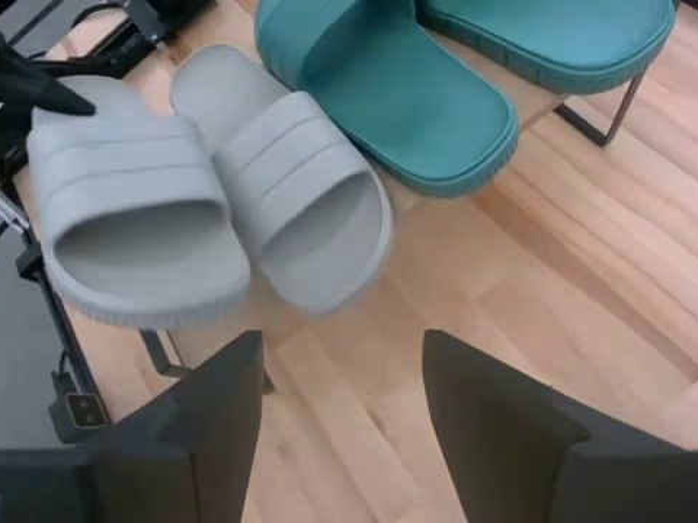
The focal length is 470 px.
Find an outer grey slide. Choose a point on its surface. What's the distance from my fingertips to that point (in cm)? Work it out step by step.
Where the fingertips would meet: at (351, 344), depth ~ 10.9 cm
Outer grey slide: at (135, 218), depth ~ 27.1 cm
Ahead = object depth - fingertip depth = 27.1 - 10.9 = 16.2 cm
Right of the fingertips ~ -10.9 cm
Down from the fingertips ~ -4.5 cm
Straight-line distance = sqrt(ahead**2 + right**2 + down**2) = sqrt(16.2**2 + (-10.9)**2 + (-4.5)**2) = 20.0 cm
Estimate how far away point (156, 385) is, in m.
0.52
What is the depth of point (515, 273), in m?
0.42
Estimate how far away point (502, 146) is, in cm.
27.7
